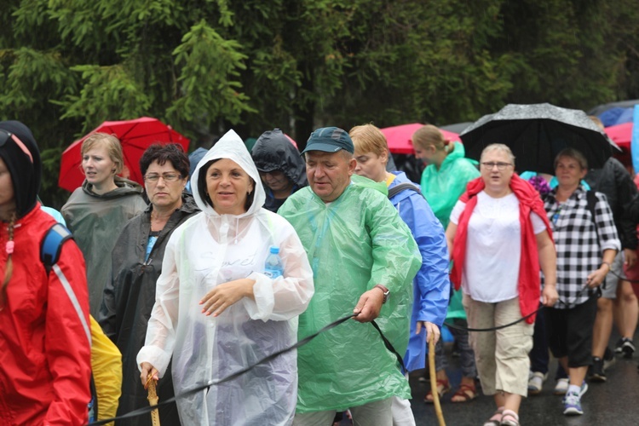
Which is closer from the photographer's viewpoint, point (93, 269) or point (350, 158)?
point (350, 158)

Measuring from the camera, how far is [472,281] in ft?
45.3

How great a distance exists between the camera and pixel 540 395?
1582 cm

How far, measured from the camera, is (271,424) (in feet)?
25.8

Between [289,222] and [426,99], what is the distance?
19392 millimetres

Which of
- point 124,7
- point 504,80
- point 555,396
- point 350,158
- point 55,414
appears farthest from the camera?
point 504,80

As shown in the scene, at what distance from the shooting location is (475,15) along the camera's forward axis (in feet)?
97.5

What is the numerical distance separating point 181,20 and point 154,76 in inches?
34.4

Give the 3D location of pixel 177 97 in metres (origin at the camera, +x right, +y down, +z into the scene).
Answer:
(-1.77, -1.44, 23.16)

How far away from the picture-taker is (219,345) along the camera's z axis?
25.8 ft

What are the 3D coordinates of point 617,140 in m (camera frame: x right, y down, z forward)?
(3.42, -0.84, 21.27)

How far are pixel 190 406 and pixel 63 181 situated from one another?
8287mm

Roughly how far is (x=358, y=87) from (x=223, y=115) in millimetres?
5437

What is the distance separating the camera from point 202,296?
7901mm

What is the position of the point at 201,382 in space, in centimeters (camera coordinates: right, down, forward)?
(-50, 72, 789)

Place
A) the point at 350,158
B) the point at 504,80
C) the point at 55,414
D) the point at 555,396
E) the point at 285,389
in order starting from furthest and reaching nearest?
the point at 504,80
the point at 555,396
the point at 350,158
the point at 285,389
the point at 55,414

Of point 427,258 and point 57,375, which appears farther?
point 427,258

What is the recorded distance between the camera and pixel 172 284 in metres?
8.20

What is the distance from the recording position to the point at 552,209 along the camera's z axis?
598 inches

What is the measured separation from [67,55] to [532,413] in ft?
37.2

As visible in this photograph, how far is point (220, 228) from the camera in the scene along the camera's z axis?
8080mm

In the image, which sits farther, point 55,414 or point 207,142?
point 207,142

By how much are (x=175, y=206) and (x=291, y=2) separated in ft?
45.9
